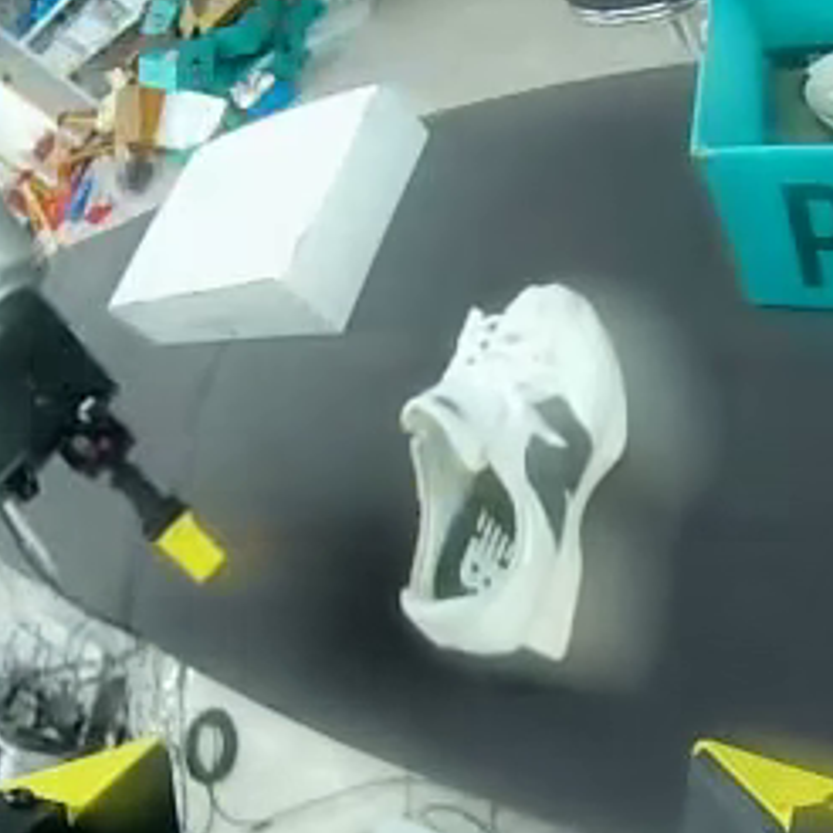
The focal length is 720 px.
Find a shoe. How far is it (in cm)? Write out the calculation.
Position in the image: (519, 428)
Opposite edges: (414, 472), (607, 472)
Apparent size = 607 - 414 = 193 px
Actual size ~ 13.6 cm
Depth = focal length * actual size / apparent size = 720 * 13.6 / 193 = 50.7 cm
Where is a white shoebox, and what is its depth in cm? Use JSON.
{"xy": [272, 225], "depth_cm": 70.0}
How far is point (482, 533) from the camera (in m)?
0.495
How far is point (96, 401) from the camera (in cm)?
34.3
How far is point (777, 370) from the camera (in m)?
0.463
